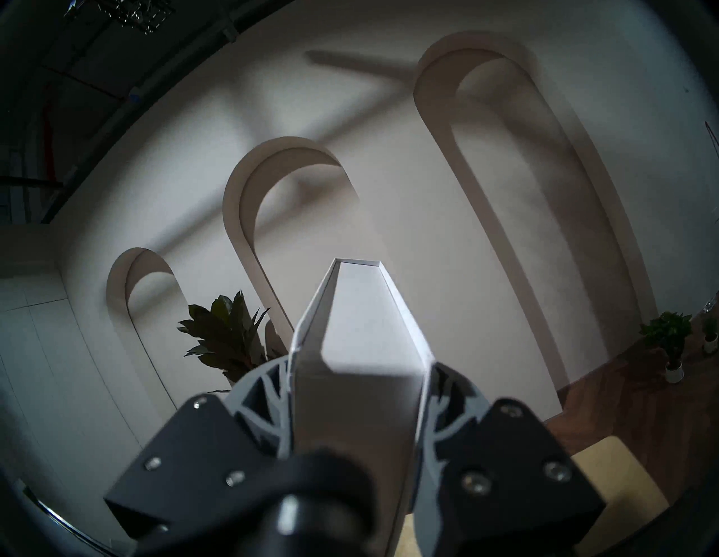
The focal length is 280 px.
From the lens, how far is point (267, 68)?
148.6 cm

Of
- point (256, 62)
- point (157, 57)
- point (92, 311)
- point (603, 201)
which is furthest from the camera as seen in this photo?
point (157, 57)

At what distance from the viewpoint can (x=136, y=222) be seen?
1.72 metres

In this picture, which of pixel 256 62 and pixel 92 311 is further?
pixel 92 311

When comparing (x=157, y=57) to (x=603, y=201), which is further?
(x=157, y=57)

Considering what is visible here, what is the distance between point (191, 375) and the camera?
1969mm

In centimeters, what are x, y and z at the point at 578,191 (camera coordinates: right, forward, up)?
(132.8, 143.7, 51.5)

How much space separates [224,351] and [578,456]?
4.868 ft

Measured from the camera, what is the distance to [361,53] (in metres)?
1.39

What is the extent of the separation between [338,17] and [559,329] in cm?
230.9

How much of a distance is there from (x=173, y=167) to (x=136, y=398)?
1769 millimetres

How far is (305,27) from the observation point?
1425 millimetres

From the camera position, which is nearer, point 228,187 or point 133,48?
point 228,187

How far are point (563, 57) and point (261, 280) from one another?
2268mm

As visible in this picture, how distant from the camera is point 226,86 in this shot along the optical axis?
1.54 metres

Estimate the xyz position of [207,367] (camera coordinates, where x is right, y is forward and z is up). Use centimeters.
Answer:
(-110.3, 193.6, -67.0)

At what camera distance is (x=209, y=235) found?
1.63 metres

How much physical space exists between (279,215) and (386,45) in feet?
3.89

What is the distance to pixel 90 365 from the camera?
186.4cm

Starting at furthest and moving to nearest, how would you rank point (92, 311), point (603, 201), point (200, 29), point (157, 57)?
point (157, 57)
point (200, 29)
point (92, 311)
point (603, 201)

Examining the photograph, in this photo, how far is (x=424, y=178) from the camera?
140.3 centimetres

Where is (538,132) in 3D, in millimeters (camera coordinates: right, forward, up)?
(1088, 1449, 870)

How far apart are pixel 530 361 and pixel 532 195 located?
3.105 feet
